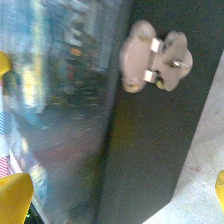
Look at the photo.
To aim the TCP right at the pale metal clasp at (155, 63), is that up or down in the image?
The gripper should go up.
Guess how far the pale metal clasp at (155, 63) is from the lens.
Somewhere near 7.3 cm.
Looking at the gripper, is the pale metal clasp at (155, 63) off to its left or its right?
Right.
